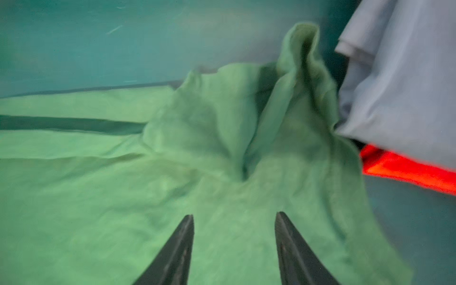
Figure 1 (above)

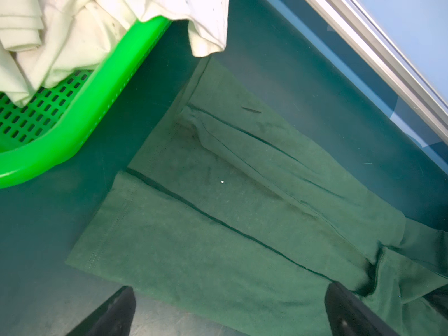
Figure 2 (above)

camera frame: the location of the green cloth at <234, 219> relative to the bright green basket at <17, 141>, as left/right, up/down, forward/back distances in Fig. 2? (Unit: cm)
right: 19.8 cm, down: 8.2 cm, forward: 7.2 cm
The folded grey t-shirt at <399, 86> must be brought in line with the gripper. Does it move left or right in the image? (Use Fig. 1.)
left
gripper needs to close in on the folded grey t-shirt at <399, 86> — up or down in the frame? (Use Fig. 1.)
up
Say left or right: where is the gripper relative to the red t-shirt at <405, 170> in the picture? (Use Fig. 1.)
left
